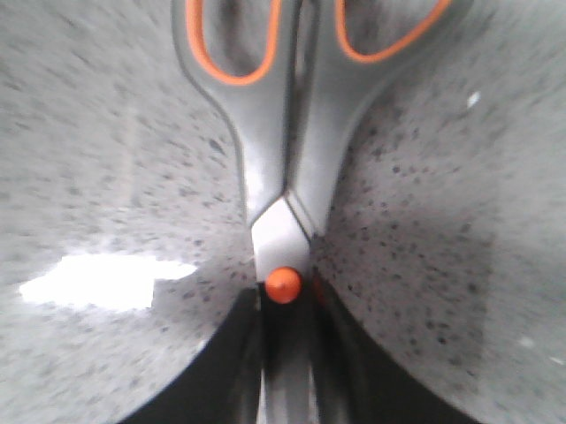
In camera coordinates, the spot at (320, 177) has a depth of 0.118 m.
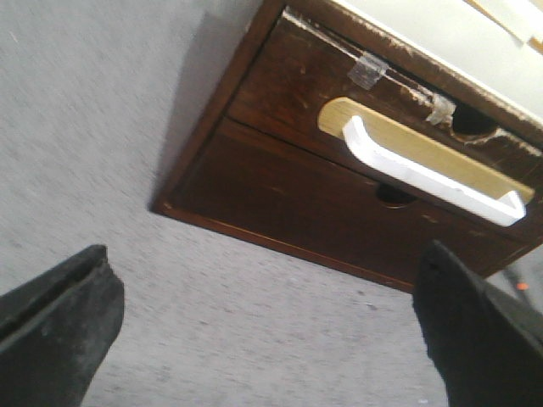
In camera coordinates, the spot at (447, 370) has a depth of 0.084 m.
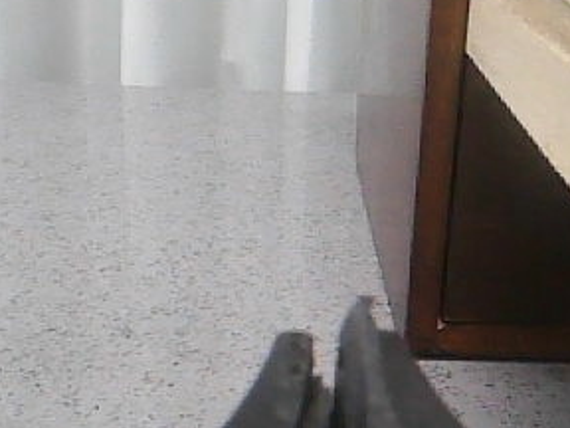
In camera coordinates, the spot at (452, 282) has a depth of 0.345 m.
